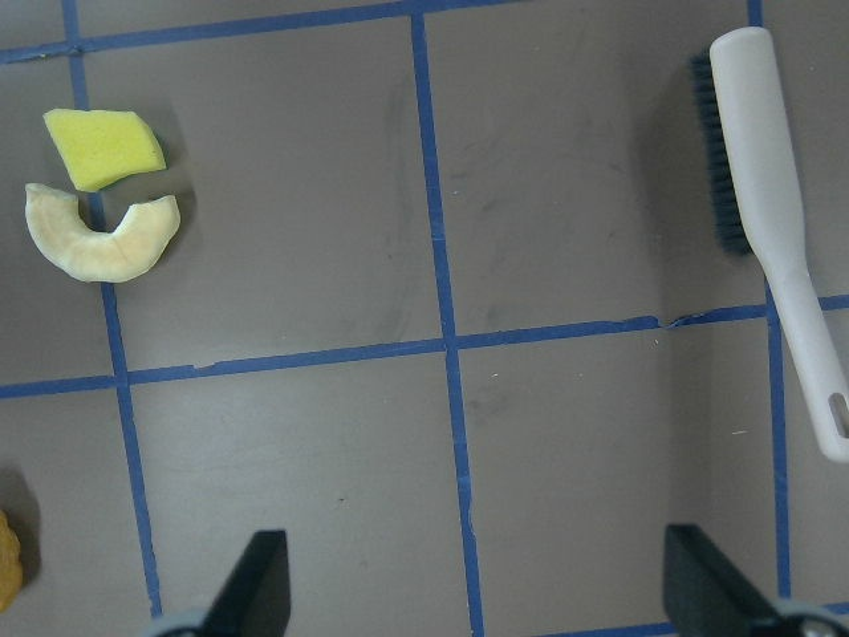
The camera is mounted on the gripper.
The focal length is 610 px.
Query: Which way, left or right, is the correct direction to pan the camera to centre the cream crescent rind?
Result: left
Query: When the gripper slides sideways to push the cream crescent rind, which side of the gripper trails, right or left, from the camera's view?
Result: right
